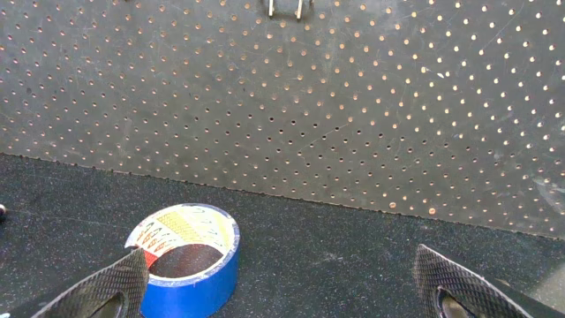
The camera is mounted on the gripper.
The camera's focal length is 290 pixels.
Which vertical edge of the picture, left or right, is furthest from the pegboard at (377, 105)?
left

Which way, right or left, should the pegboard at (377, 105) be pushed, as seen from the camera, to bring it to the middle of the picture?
left

